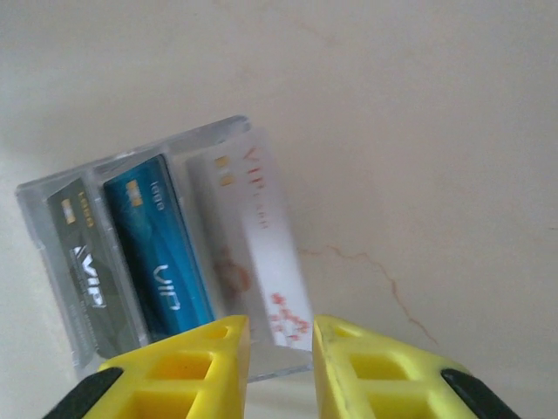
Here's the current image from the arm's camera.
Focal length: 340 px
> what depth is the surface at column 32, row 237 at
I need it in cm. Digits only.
18.2
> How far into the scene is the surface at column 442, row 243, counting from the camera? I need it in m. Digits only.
0.201
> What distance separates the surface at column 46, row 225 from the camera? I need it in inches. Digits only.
7.2
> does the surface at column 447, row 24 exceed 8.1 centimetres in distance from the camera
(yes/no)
Yes
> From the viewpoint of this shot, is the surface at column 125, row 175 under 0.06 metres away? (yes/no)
No
